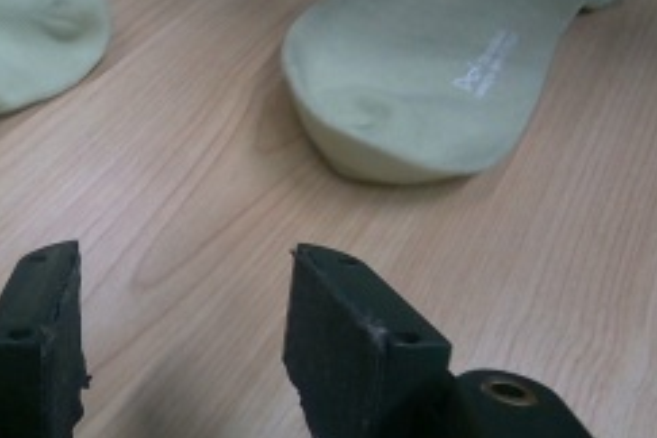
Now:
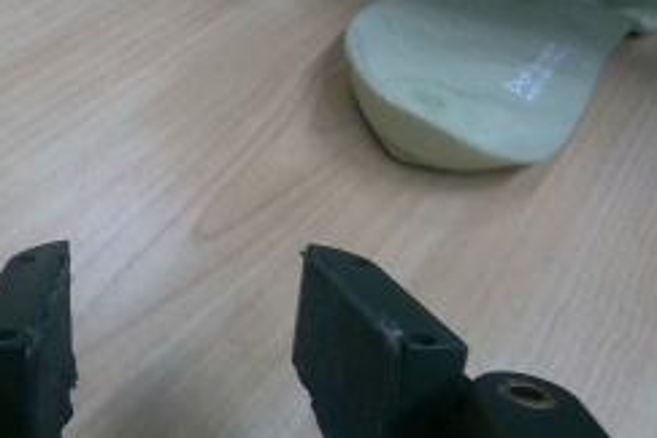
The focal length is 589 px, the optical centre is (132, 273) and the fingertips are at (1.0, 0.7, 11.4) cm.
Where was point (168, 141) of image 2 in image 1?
[103, 181]
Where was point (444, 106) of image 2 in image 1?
[390, 115]
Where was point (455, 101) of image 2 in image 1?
[401, 107]
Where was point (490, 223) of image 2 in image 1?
[444, 237]
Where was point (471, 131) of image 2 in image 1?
[419, 139]
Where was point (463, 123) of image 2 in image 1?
[410, 131]
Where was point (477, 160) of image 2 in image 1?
[426, 172]
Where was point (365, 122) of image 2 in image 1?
[308, 139]
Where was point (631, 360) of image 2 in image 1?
[593, 375]
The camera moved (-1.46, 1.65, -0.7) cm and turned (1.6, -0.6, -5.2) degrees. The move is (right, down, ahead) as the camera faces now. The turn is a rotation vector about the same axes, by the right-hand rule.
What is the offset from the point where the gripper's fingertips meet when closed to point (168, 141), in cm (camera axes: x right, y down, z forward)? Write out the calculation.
Match in image 1: (103, 181)
Lens distortion: small
With the camera's turn undone = (103, 181) rotated by (-1.6, 0.6, 5.2) degrees = (117, 196)
Shift in y = 196 − 141 = 55 px
Pixels from centre = 196 − 273 = -77 px
Depth = (focal length × move down − pixels from centre × move ahead) / shift = (589 × 1.65 − (-77) × (-0.7)) / 55 = (971.85 − 53.9) / 55 = 917.95 / 55 = 16.7 cm
Right of the camera = (x − centre x) × depth / focal length = (168 − 132) × 16.7 / 589 = 1.0 cm
Down from the camera = (y − centre y) × depth / focal length = (141 − 273) × 16.7 / 589 = -3.7 cm
Offset = (right, down, depth) − fingertips = (1.0, -3.7, 16.7) − (1.0, 0.7, 11.4) = (0.0, -4.4, 5.3) cm
Would the fingertips close on that exact spot? no
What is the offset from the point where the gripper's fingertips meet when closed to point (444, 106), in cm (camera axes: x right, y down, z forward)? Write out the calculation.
Match in image 1: (390, 115)
Lens distortion: small
With the camera's turn undone = (390, 115) rotated by (-1.6, 0.6, 5.2) degrees = (408, 156)
Shift in y = 156 − 106 = 50 px
Pixels from centre = 156 − 273 = -117 px
Depth = (focal length × move down − pixels from centre × move ahead) / shift = (589 × 1.65 − (-117) × (-0.7)) / 50 = (971.85 − 81.9) / 50 = 889.95 / 50 = 17.8 cm
Right of the camera = (x − centre x) × depth / focal length = (444 − 132) × 17.8 / 589 = 9.4 cm
Down from the camera = (y − centre y) × depth / focal length = (106 − 273) × 17.8 / 589 = -5.0 cm
Offset = (right, down, depth) − fingertips = (9.4, -5.0, 17.8) − (1.0, 0.7, 11.4) = (8.4, -5.7, 6.4) cm
Would the fingertips close on that exact spot? no
